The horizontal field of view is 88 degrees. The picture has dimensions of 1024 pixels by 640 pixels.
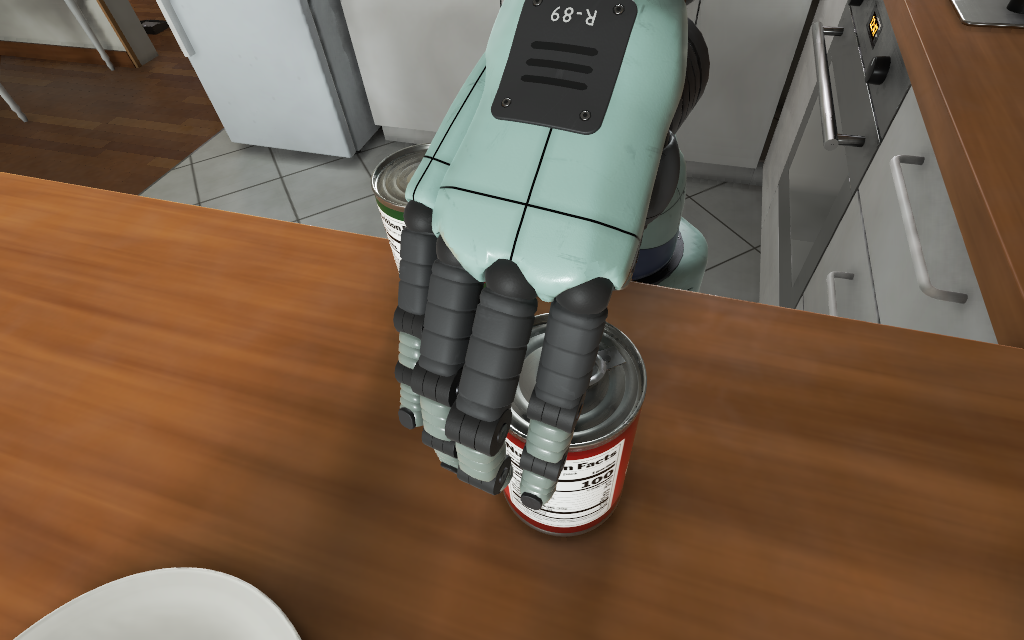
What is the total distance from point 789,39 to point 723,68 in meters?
0.189

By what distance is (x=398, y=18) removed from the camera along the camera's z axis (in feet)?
6.108

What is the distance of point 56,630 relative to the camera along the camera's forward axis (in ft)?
0.887

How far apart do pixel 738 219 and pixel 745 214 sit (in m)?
0.040

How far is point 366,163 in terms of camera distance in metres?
2.235

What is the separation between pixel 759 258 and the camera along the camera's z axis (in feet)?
5.643

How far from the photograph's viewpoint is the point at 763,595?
27.6cm

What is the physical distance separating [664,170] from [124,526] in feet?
1.206

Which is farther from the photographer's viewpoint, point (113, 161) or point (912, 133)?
point (113, 161)

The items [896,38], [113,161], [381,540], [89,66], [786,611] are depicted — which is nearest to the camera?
[786,611]

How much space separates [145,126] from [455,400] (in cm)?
314.5

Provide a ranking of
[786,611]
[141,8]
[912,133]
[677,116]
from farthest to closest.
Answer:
[141,8], [912,133], [677,116], [786,611]

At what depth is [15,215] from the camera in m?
0.545

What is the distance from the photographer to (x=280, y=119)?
2147mm

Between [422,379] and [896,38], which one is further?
[896,38]

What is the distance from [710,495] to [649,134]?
0.239 meters

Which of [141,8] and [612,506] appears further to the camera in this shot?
[141,8]

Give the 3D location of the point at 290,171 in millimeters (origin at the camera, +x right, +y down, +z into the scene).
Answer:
(-939, -629, 2231)

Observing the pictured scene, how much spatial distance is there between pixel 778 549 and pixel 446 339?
0.789 ft

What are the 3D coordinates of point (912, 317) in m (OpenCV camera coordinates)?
(0.456, -0.003, 0.600)

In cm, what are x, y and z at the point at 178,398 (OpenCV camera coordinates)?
(-24.2, 5.7, 38.1)

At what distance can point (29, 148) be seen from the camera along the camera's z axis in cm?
250.4

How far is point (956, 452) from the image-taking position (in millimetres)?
319
